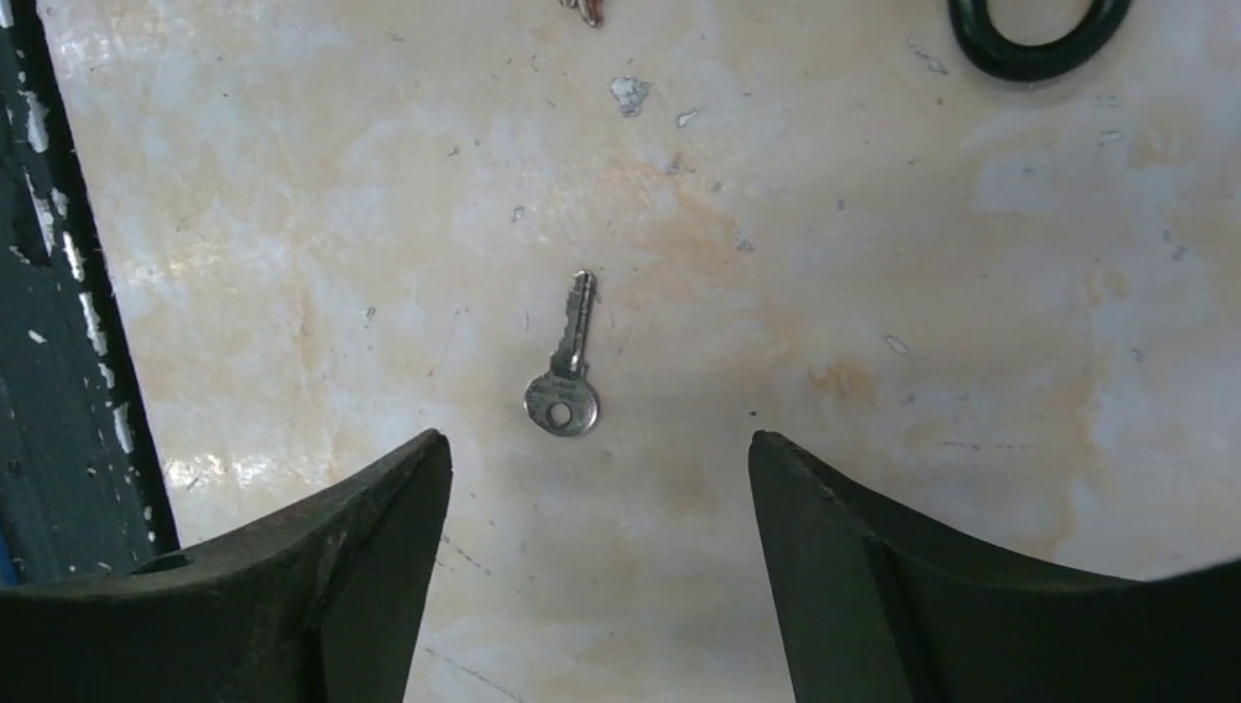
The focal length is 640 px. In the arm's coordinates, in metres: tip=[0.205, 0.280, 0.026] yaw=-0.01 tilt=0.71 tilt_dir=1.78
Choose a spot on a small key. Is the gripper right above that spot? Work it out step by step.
Small key: pixel (562, 399)
Where the gripper would land: (617, 424)
Gap right in the image ≈ -0.014 m
Gap up in the image ≈ 0.006 m
Image right, in the arm's axes = (cos(yaw), sin(yaw)) = (cos(-0.01), sin(-0.01)) = (1.000, -0.010)
Image up, in the arm's axes = (-sin(yaw), cos(yaw)) = (0.010, 1.000)
Move = gap right × image right + gap up × image up = -0.014 × (1.000, -0.010) + 0.006 × (0.010, 1.000) = (-0.014, 0.006) m
Target = tip + move = (0.205, 0.280) + (-0.014, 0.006) = (0.191, 0.286) m
Length of the move = √((-0.014)² + 0.006²) = 0.015 m
Lined up (within 0.02 m)? 0.015 < 0.02, so yes
